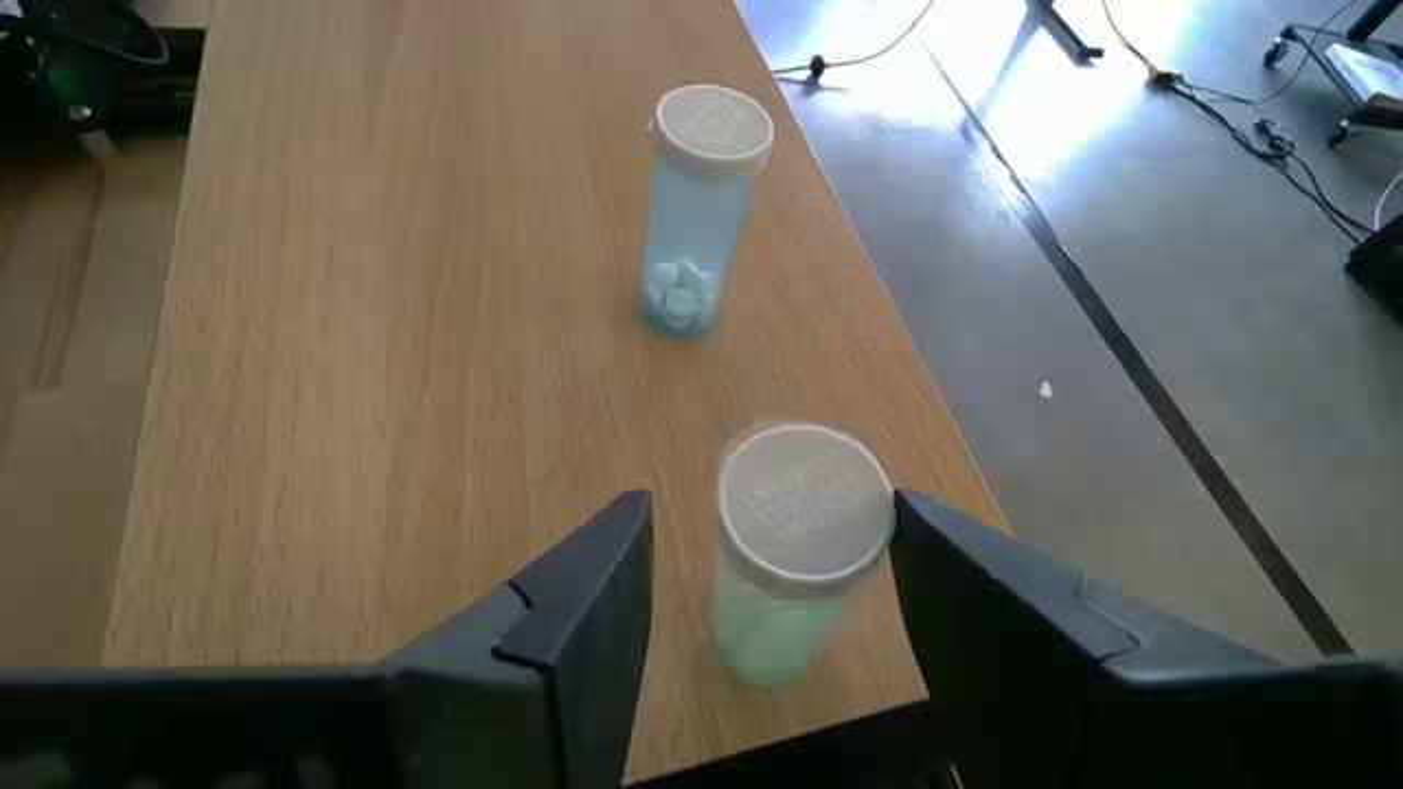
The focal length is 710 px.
The span of the pale blue bottle at <713, 128> from edge to edge is 2 cm.
In real life, the pale blue bottle at <713, 128> is about 6 cm long.
The estimated depth of the pale blue bottle at <713, 128> from the camera is 15 cm.
